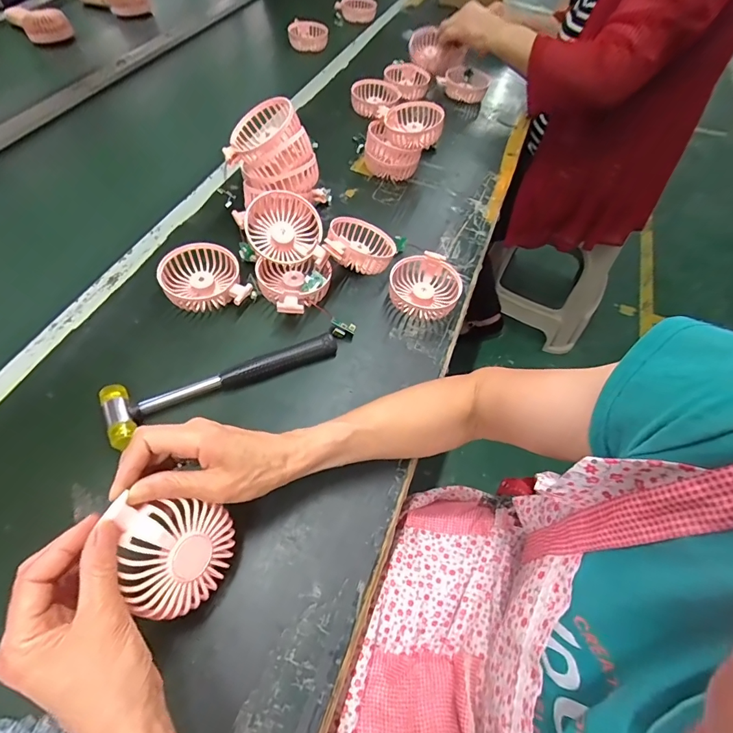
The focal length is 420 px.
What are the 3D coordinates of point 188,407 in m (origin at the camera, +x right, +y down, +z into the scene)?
(-0.178, 0.041, 0.423)

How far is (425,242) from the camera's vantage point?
0.618 m

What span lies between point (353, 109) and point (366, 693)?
0.869m

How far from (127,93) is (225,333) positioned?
91.4 centimetres

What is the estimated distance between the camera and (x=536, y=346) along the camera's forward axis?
138.6 centimetres

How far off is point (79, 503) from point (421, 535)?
33.1cm

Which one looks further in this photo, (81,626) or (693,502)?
(81,626)

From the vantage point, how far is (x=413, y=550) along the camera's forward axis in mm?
449

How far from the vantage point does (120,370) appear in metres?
0.445

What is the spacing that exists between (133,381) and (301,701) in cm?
32.9

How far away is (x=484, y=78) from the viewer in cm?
86.2

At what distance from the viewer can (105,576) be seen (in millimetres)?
259

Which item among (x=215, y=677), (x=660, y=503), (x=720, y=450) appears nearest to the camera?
(x=720, y=450)

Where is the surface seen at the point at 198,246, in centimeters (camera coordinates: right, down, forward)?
(-20.5, -14.7, 51.7)

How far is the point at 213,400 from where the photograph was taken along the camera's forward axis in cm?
43.2

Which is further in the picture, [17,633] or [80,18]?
[80,18]

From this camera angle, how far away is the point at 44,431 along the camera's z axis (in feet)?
1.345

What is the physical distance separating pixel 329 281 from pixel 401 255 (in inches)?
4.92

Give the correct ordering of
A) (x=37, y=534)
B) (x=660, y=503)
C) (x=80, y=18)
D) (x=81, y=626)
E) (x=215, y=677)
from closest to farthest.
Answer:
(x=660, y=503) < (x=81, y=626) < (x=215, y=677) < (x=37, y=534) < (x=80, y=18)

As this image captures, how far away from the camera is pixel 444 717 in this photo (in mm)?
377

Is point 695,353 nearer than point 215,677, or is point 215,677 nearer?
point 695,353

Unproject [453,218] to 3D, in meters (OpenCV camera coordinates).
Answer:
(0.132, -0.224, 0.641)

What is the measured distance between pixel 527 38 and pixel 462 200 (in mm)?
423
